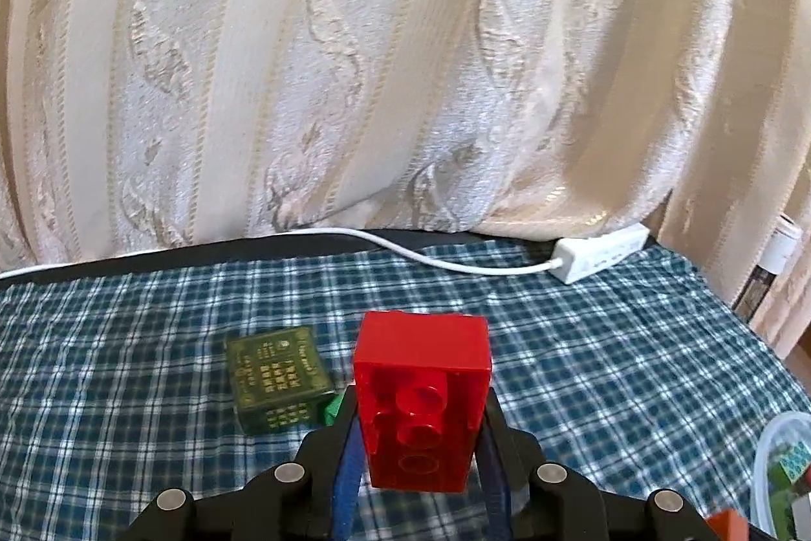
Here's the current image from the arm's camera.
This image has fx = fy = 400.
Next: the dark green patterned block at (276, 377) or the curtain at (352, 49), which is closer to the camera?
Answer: the dark green patterned block
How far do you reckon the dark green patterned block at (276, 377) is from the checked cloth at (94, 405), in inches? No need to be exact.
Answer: approximately 7in
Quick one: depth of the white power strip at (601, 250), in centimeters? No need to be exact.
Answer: approximately 43cm
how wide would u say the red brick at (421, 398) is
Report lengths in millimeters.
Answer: approximately 32mm
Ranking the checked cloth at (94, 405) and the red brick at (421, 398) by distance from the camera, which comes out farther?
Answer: the checked cloth
